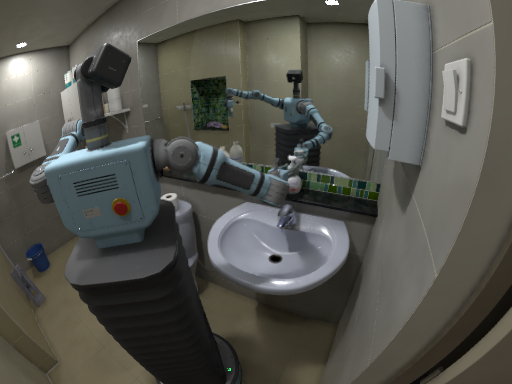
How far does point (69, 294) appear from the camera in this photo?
1.530 meters

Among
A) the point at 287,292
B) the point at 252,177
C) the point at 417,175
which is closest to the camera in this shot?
the point at 417,175

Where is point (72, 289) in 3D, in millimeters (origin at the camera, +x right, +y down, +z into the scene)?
(-1848, 982, 1594)

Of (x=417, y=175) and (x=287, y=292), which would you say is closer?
(x=417, y=175)

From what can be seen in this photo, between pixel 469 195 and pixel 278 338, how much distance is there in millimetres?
1562

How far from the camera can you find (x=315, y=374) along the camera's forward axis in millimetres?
1067

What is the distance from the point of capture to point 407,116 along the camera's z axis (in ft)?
1.134

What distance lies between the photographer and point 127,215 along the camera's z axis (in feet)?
1.551

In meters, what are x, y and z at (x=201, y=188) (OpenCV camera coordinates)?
(-0.345, -0.022, 1.402)

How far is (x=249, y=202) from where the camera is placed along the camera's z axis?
1.263 meters

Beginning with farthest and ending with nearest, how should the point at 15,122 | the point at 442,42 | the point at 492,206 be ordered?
the point at 15,122
the point at 442,42
the point at 492,206

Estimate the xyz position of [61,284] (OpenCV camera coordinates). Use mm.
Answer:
(-2057, 978, 1617)

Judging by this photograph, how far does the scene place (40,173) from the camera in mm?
404

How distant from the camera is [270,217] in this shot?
1134mm

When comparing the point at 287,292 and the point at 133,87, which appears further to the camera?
the point at 133,87

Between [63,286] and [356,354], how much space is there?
8.538 feet

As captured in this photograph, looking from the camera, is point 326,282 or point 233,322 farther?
point 233,322

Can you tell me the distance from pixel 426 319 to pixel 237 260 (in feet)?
2.680

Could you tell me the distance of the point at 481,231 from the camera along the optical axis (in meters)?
0.164

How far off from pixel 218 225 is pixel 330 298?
89.2cm

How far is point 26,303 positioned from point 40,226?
1.052m

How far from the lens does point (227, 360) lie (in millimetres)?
1005

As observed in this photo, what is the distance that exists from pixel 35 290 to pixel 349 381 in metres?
2.635
